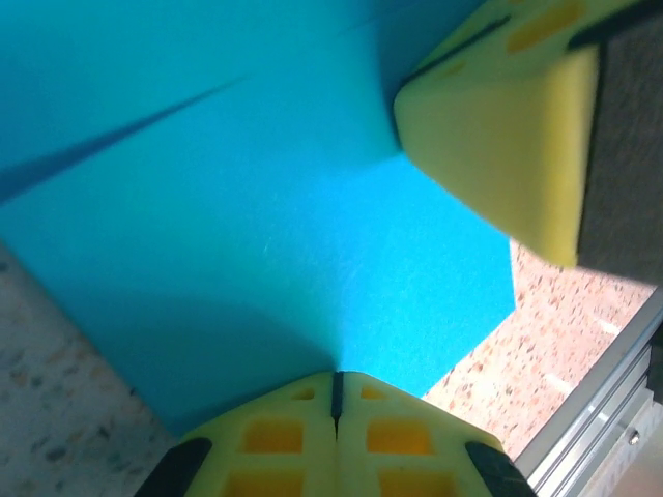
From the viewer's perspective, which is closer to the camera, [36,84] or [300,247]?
[36,84]

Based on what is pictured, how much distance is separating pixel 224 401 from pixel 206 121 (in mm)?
51

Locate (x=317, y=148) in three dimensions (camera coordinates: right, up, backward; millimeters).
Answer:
(-2, 18, -73)

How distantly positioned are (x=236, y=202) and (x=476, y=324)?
85 millimetres

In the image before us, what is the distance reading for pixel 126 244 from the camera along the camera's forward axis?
2.35 inches

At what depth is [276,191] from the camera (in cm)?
7.0

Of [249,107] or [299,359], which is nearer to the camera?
[249,107]

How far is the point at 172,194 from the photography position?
0.061 metres

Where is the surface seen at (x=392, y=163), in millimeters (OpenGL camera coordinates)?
(13, 17, -83)

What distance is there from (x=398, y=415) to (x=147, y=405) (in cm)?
4.4

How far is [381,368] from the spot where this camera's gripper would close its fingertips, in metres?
0.014

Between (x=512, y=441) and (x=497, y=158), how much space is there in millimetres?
148

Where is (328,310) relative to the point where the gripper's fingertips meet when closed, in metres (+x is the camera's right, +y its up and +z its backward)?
(-0.002, 0.021, 0.008)

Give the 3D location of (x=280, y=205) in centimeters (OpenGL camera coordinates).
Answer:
(-0.9, 0.8, -7.2)

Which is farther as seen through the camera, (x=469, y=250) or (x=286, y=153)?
(x=469, y=250)

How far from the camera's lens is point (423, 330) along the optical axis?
0.106 m

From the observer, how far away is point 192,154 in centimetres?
6.1

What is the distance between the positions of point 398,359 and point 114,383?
65mm

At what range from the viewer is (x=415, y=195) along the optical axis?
9.0cm

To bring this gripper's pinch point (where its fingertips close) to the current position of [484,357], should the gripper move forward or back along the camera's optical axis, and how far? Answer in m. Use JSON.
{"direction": "forward", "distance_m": 0.038}

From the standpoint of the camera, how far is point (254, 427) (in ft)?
0.228

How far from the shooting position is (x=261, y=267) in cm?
7.3

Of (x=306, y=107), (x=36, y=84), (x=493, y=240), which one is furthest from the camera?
(x=493, y=240)

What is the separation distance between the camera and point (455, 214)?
0.328 feet

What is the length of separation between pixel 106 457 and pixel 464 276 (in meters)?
0.090

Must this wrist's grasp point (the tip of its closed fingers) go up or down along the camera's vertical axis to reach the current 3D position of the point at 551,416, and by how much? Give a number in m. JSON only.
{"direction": "down", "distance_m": 0.044}

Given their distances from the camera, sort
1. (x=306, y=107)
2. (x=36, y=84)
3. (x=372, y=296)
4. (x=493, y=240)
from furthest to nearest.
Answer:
1. (x=493, y=240)
2. (x=372, y=296)
3. (x=306, y=107)
4. (x=36, y=84)
